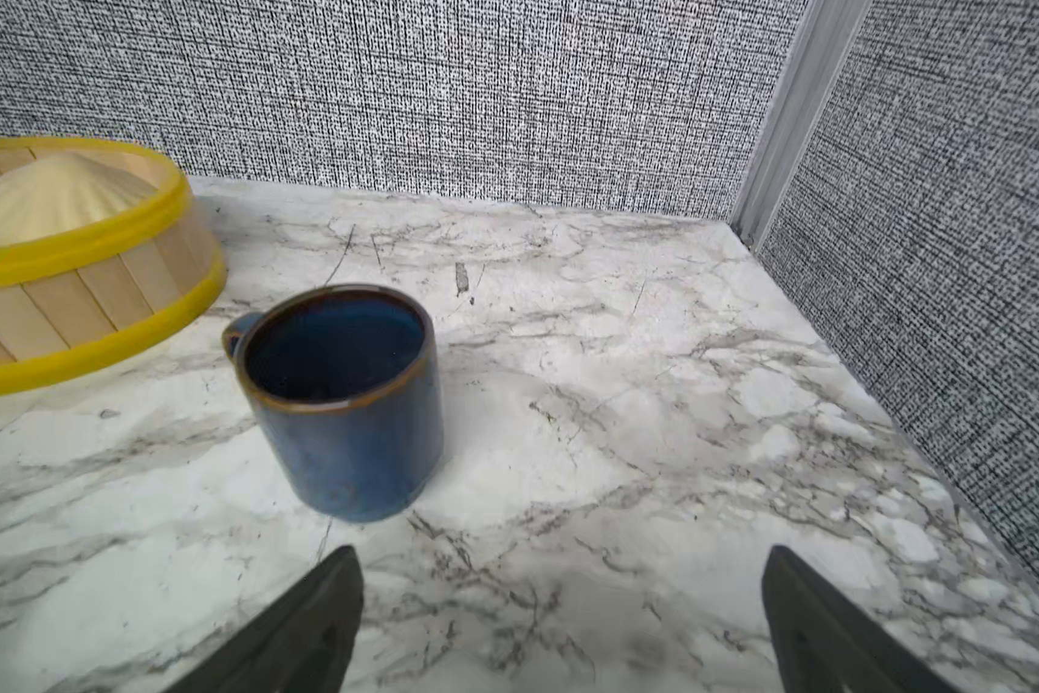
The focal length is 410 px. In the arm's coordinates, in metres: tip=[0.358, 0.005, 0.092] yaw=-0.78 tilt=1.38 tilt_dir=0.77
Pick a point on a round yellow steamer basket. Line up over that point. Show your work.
Round yellow steamer basket: at (101, 287)
Where the gripper would land: (533, 687)
Gap right in the picture ~ -0.232 m
Gap up in the picture ~ 0.136 m
Picture right, in the arm's axes = (cos(yaw), sin(yaw)) = (cos(-0.78), sin(-0.78)) = (0.711, -0.703)
Picture up, in the arm's axes = (-sin(yaw), cos(yaw)) = (0.703, 0.711)
Move = gap right * picture right + gap up * picture up = -0.232 * (0.711, -0.703) + 0.136 * (0.703, 0.711) = (-0.069, 0.260) m
Target = tip + move = (0.358, 0.005) + (-0.069, 0.260) = (0.289, 0.265) m
Length of the move = sqrt((-0.069)**2 + 0.260**2) = 0.269 m
Lined up before moving (within 0.02 m)? 0.269 >= 0.02, so no
